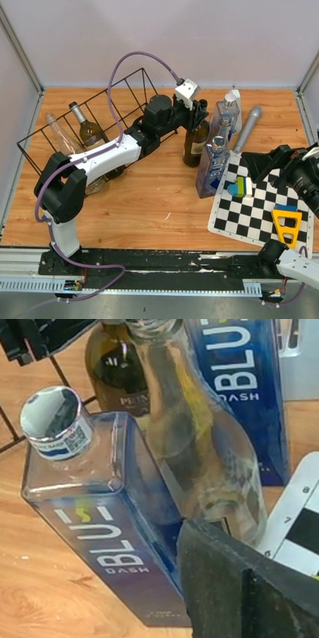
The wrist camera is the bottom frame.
the spot at (131, 444) vs the spot at (303, 595) closest: the spot at (303, 595)
distance camera to the spot at (237, 334): 15in
nearer of the spot at (147, 557) and the spot at (18, 510): the spot at (147, 557)
which farther the spot at (214, 434) or the spot at (3, 485): the spot at (3, 485)
